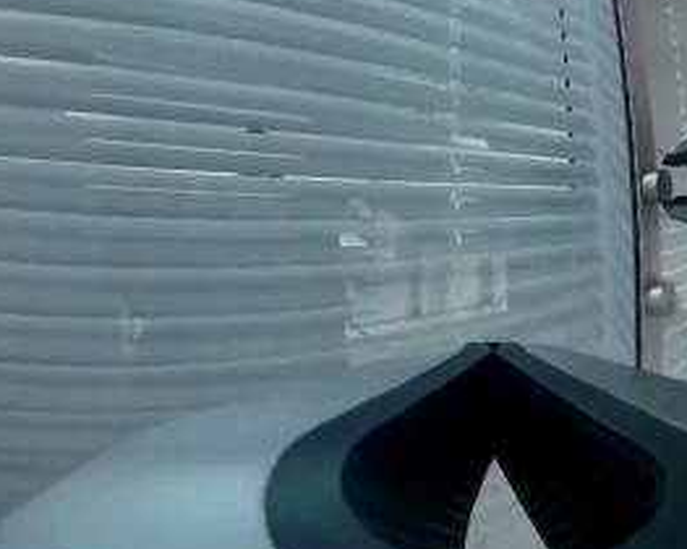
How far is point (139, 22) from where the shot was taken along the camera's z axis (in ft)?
0.49

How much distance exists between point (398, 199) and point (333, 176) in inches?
1.37

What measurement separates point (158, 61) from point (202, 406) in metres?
0.14

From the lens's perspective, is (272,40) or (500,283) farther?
(500,283)

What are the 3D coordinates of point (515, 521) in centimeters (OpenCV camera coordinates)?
(9.9, 17.2, 24.1)

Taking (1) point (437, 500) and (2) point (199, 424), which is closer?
(1) point (437, 500)

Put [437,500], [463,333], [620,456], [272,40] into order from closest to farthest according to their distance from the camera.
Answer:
[620,456] → [437,500] → [272,40] → [463,333]

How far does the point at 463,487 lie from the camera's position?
105 mm

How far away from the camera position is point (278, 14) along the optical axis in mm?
165

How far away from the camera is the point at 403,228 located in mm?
197

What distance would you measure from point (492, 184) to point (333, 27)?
0.12 metres

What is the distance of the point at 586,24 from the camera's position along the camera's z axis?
0.711ft

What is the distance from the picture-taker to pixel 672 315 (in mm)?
279

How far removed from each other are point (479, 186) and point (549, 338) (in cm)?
11.2

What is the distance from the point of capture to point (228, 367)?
0.601 ft

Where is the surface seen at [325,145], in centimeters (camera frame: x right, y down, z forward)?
(-1.0, -5.9, 18.1)

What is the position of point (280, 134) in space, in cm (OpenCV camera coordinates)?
(-3.0, -6.0, 17.5)

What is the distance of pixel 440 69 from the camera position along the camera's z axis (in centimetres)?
19.1

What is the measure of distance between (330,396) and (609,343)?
20.6 centimetres

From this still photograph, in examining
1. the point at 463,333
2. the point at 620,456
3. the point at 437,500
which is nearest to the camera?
the point at 620,456

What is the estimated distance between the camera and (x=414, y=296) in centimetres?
20.4

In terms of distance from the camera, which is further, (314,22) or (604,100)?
(604,100)

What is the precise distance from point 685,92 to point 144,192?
47.1 cm
